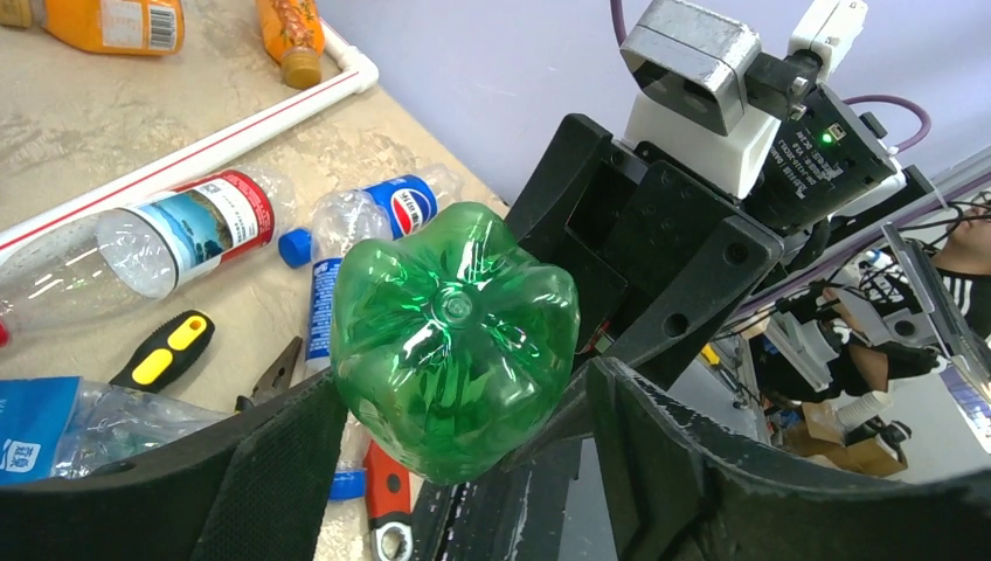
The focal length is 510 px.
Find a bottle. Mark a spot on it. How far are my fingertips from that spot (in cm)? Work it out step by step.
Where the fingertips would meet: pixel (476, 366), depth: about 14.8 cm
Bottle: pixel (111, 262), depth: about 30.3 cm
Ahead = object depth - fingertip depth = 30.3 - 14.8 = 15.5 cm
Right of the fingertips: about -23.0 cm
Down from the fingertips: about -3.7 cm
Distance = sqrt(ahead^2 + right^2 + down^2) = sqrt(15.5^2 + (-23.0)^2 + (-3.7)^2) = 28.0 cm
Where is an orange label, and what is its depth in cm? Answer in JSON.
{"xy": [104, 26], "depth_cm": 39.5}
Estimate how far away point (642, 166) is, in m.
0.21
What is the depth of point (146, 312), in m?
0.33
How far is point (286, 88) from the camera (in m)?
0.56
